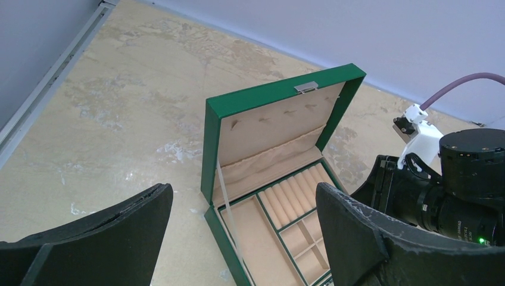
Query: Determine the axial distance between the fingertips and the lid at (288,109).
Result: 17.7 cm.
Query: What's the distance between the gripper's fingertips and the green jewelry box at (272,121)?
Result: Approximately 19.3 cm.
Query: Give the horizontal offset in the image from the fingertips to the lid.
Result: Roughly 5.0 cm right.
